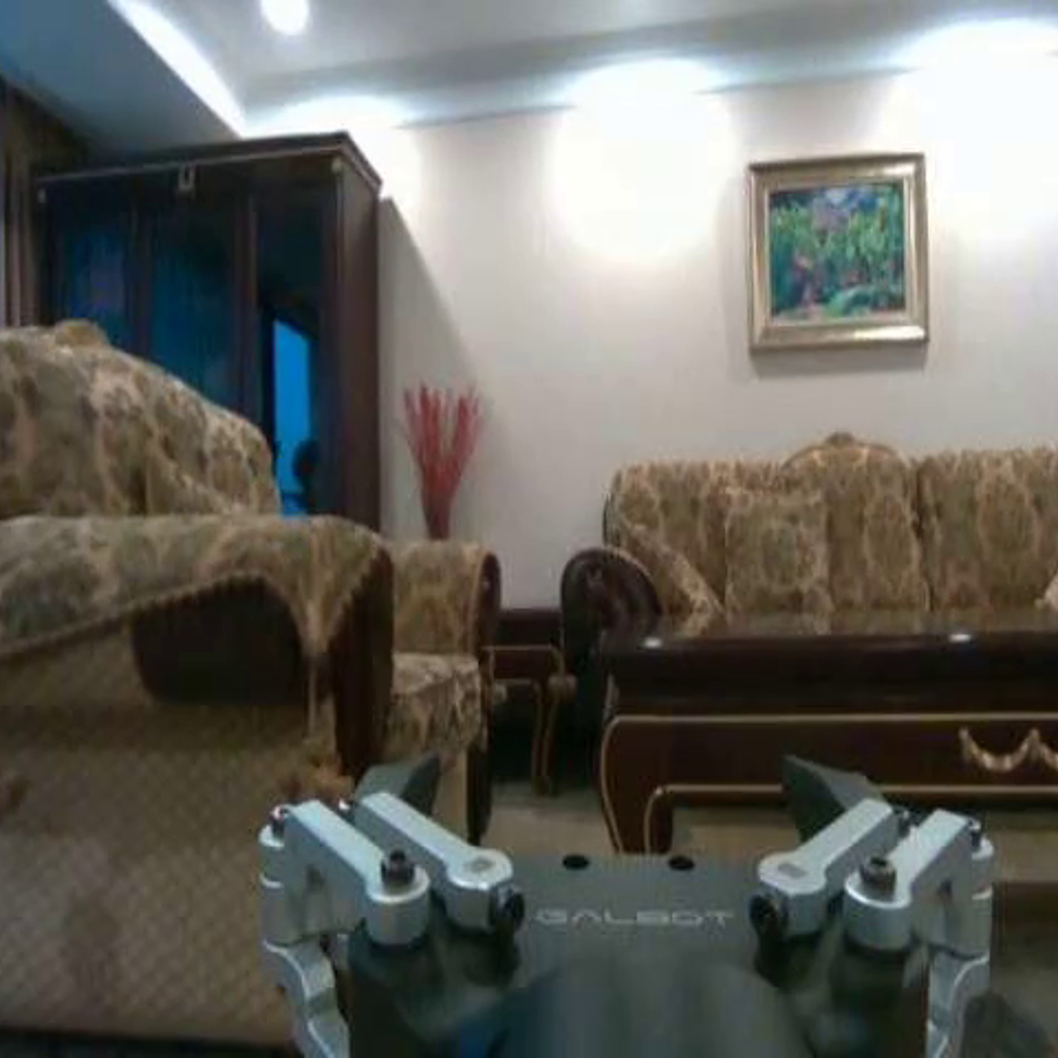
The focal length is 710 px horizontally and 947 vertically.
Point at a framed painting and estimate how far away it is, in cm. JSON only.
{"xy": [836, 247], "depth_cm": 322.9}
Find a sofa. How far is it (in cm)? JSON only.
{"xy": [898, 530], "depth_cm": 285.4}
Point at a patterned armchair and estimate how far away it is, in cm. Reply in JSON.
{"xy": [104, 728], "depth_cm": 115.9}
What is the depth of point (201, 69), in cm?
330.7
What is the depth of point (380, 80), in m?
3.502
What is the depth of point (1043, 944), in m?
1.441
